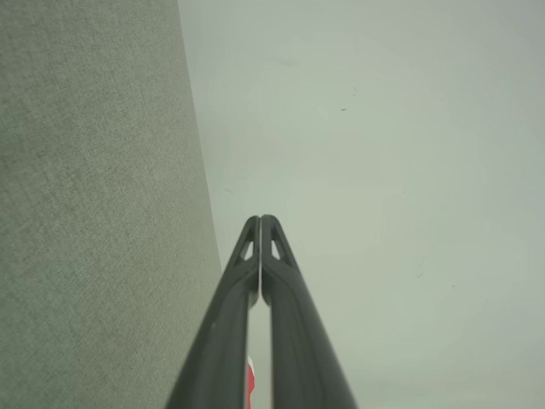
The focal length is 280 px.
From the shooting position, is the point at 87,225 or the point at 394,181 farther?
the point at 394,181

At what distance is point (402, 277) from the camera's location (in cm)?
70.2

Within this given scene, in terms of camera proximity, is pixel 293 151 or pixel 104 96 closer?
pixel 104 96

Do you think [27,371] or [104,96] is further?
[104,96]

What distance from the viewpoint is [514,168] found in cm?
58.3

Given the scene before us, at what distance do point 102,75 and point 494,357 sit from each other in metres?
1.128

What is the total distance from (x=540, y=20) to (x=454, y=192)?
0.324 m

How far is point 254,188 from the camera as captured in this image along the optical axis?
63.5 cm

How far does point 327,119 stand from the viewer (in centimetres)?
56.5

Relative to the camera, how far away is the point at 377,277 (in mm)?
702

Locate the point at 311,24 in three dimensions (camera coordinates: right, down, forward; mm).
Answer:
(70, -319, 495)

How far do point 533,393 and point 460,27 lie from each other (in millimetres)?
1086

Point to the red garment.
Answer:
(251, 383)

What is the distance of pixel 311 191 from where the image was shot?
24.84 inches

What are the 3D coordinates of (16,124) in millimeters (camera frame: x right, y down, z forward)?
(-126, -40, 125)

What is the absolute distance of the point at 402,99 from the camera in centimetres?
53.9

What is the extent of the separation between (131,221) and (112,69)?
0.121 m

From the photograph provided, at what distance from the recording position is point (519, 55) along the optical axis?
0.479 metres
